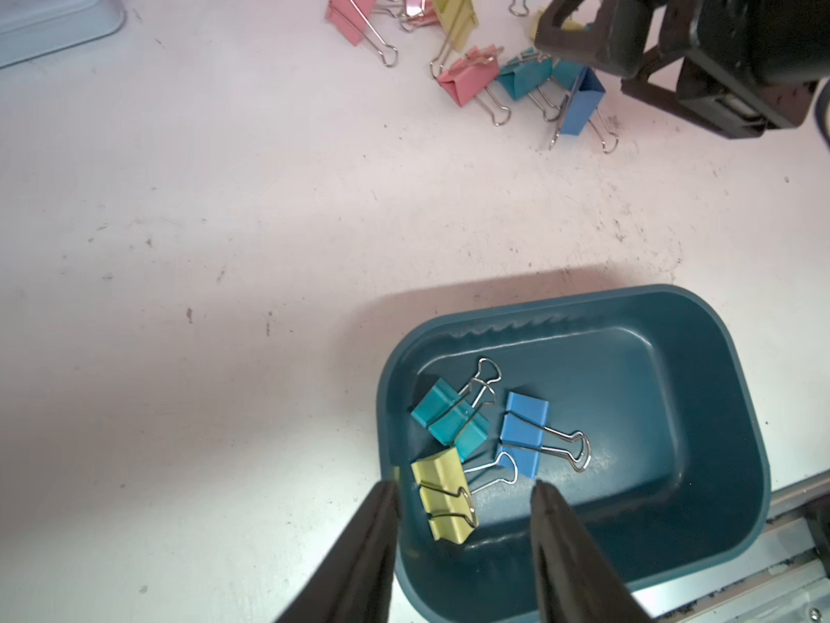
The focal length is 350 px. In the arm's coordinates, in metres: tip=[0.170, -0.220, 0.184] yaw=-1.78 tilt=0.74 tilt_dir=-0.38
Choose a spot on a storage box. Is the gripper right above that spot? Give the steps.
Storage box: at (716, 334)
Spot straight below the gripper: (426, 440)
Gap right in the image ≈ 0.198 m
Gap up in the image ≈ 0.068 m
Image right, in the arm's axes = (cos(yaw), sin(yaw)) = (cos(-1.78), sin(-1.78)) = (-0.208, -0.978)
Image up, in the arm's axes = (-sin(yaw), cos(yaw)) = (0.978, -0.208)
Move = gap right · image right + gap up · image up = 0.198 · (-0.208, -0.978) + 0.068 · (0.978, -0.208) = (0.025, -0.208) m
Target = tip + move = (0.170, -0.220) + (0.025, -0.208) = (0.195, -0.428) m
Distance to move = √(0.025² + (-0.208)²) = 0.209 m
Lined up (within 0.02 m)? 0.209 ≥ 0.02, so no
